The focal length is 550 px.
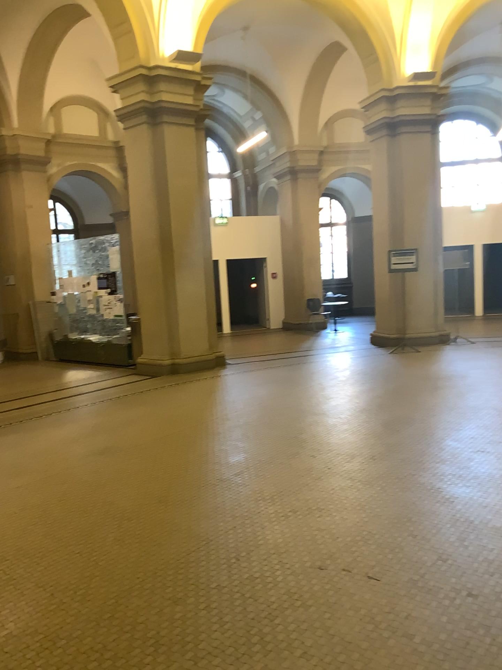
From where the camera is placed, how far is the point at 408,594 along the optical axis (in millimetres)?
2594

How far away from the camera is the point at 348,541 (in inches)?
123

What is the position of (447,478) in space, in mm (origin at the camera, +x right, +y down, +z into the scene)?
(1386, 1063, 3902)

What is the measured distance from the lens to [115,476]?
4.30 metres

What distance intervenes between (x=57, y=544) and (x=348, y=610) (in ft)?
5.73

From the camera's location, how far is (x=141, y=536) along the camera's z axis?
10.8 feet

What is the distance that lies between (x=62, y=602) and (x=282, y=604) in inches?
41.8

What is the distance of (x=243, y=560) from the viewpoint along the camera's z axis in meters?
2.98

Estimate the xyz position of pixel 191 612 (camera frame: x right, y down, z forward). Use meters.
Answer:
(-0.27, 1.31, 2.56)

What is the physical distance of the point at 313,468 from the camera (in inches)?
168

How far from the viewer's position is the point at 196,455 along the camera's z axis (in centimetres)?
470

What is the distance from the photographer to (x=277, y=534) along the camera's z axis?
3258 mm

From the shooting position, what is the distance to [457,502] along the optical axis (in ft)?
11.6

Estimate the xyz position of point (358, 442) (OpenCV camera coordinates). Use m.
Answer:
(0.93, 0.99, 4.79)
